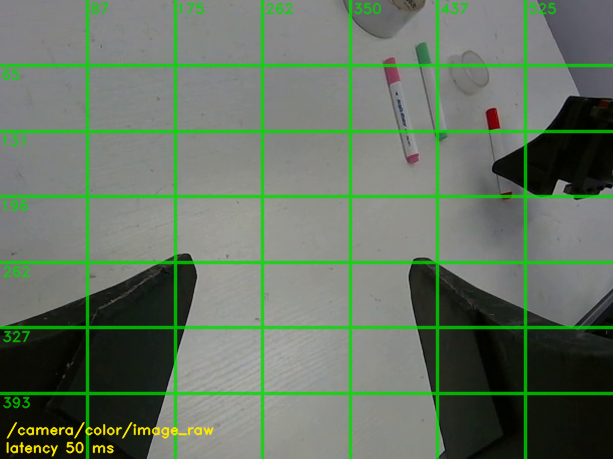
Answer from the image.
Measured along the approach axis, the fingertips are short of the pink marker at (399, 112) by 28.6 cm.
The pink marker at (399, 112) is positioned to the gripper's right.
